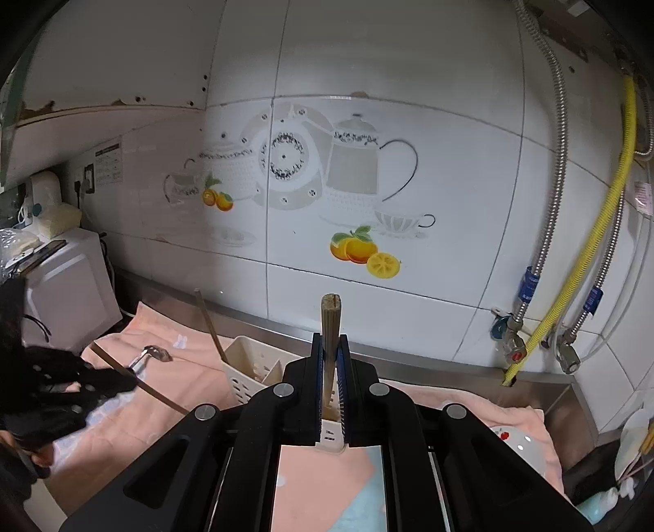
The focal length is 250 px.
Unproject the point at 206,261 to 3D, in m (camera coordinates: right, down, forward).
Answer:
(-0.220, -0.031, 0.425)

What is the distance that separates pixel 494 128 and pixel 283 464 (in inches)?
21.29

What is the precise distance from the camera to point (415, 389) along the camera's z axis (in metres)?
0.373

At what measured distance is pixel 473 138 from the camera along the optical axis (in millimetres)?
230

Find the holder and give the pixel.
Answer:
(254,368)

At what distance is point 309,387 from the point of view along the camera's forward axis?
8.0 cm

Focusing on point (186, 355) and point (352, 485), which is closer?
point (352, 485)

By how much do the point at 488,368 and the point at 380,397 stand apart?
15.89 inches

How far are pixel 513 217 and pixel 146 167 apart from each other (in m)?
0.628

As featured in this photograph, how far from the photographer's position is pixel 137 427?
0.284m

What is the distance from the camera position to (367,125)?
0.262 m

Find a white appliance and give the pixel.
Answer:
[70, 287]

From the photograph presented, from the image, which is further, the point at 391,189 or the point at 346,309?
the point at 346,309

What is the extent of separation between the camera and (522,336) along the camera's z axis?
12.33 inches

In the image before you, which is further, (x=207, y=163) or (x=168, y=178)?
(x=168, y=178)

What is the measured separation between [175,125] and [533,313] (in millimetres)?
668

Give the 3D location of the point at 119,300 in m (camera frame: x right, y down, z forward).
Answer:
(-0.593, 0.062, 0.541)

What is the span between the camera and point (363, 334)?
395 mm

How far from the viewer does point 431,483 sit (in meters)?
0.038

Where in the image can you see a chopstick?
(331,327)
